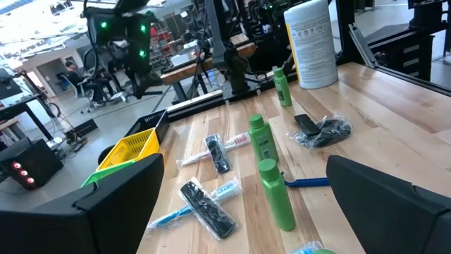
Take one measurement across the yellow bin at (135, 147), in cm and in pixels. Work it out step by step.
Actual size ≈ 13.4 cm
Edges: (105, 158), (157, 139)
Size in pixels = √((157 − 105)² + (158 − 139)²) = 55 px
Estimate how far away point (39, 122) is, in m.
3.624
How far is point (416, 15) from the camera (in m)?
0.701
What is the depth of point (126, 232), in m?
0.075
